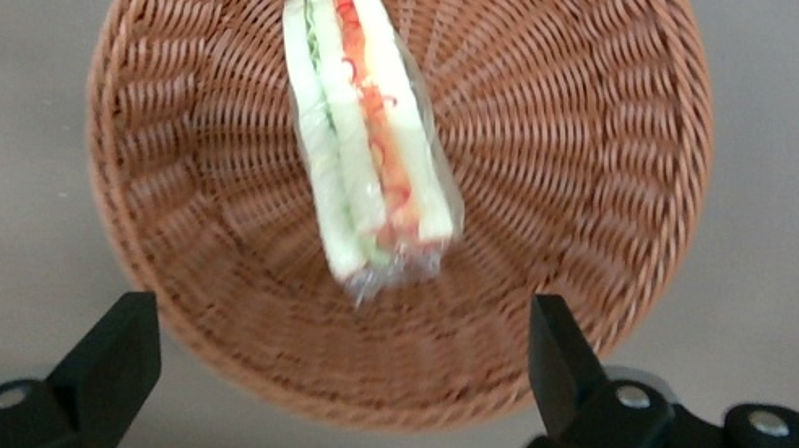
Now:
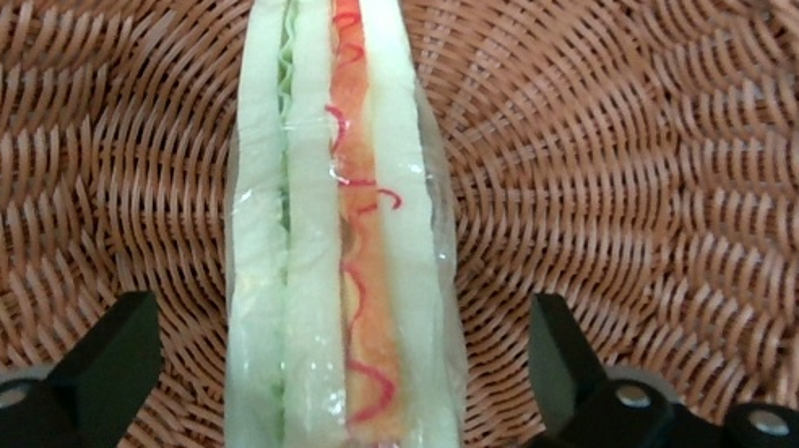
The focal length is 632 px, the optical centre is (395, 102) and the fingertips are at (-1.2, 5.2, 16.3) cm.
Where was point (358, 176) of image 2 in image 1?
[369, 92]
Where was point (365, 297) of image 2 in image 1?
[385, 154]
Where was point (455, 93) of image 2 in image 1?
[427, 43]
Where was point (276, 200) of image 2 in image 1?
[323, 114]
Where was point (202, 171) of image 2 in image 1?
[269, 132]
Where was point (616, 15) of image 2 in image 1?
out of view
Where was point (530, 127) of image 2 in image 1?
[482, 56]
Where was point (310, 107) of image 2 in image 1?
[333, 62]
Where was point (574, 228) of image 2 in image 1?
[529, 119]
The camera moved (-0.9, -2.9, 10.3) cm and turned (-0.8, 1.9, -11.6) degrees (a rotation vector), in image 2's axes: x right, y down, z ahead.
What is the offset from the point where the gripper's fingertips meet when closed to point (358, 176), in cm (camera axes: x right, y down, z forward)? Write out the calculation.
In image 1: (369, 92)
Lens distortion: small
Corrected for the turn = (369, 92) rotated by (0.8, -1.9, 11.6) degrees = (352, 76)
Disparity in y = 76 - 176 = -100 px
Pixels from centre = 76 - 102 = -26 px
Depth = (focal length * move down - pixels from centre * move ahead) / disparity = (632 * (-2.9) - (-26) * 10.3) / (-100) = (-1832.8 - (-267.8)) / (-100) = -1565 / (-100) = 15.7 cm
Right of the camera = (x - centre x) * depth / focal length = (358 - 395) * 15.7 / 632 = -0.9 cm
Down from the camera = (y - centre y) * depth / focal length = (176 - 102) * 15.7 / 632 = 1.8 cm
Offset = (right, down, depth) - fingertips = (-0.9, 1.8, 15.7) - (-1.2, 5.2, 16.3) = (0.3, -3.4, -0.6) cm
Between the fingers? no
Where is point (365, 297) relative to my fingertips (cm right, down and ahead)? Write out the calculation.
In image 1: (385, 154)
Lens distortion: small
Corrected for the turn = (385, 154) rotated by (0.8, -1.9, 11.6) degrees = (355, 140)
Disparity in y = 140 - 297 = -157 px
Pixels from centre = 140 - 102 = 38 px
Depth = (focal length * move down - pixels from centre * move ahead) / disparity = (632 * (-2.9) - 38 * 10.3) / (-157) = (-1832.8 - 391.4) / (-157) = -2224.2 / (-157) = 14.2 cm
Right of the camera = (x - centre x) * depth / focal length = (365 - 395) * 14.2 / 632 = -0.7 cm
Down from the camera = (y - centre y) * depth / focal length = (297 - 102) * 14.2 / 632 = 4.4 cm
Offset = (right, down, depth) - fingertips = (-0.7, 4.4, 14.2) - (-1.2, 5.2, 16.3) = (0.5, -0.8, -2.1) cm
Between the fingers? maybe
